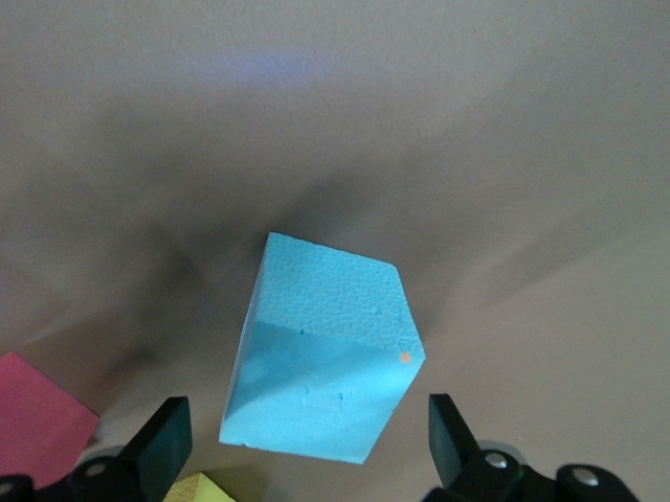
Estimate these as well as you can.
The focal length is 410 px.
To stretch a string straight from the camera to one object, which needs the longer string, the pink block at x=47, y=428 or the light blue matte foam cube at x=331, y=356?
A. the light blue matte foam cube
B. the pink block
B
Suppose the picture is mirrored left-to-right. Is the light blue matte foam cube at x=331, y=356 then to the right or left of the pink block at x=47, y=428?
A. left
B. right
A
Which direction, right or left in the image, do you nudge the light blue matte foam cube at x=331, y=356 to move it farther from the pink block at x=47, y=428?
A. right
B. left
A
